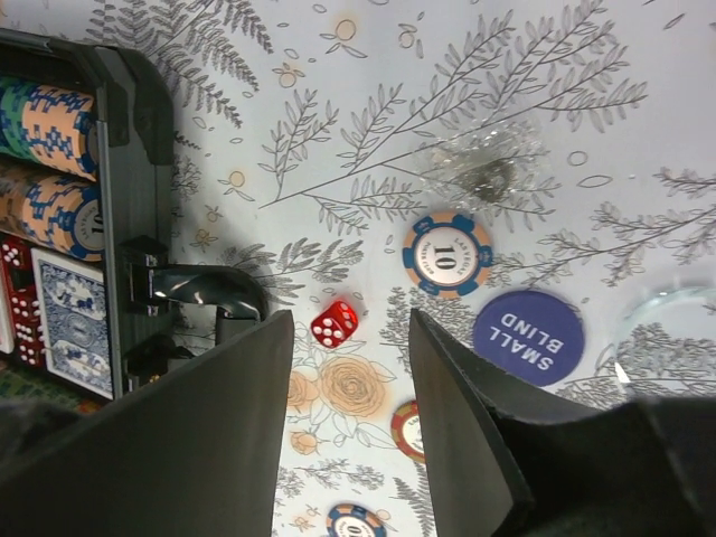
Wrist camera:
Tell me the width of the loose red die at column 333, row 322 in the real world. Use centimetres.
2 centimetres
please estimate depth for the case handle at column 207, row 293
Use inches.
9 inches
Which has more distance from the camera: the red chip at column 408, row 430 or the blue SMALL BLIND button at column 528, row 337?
the red chip
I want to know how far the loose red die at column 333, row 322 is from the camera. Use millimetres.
215 millimetres
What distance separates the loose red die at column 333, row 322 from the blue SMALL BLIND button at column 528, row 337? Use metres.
0.09 metres
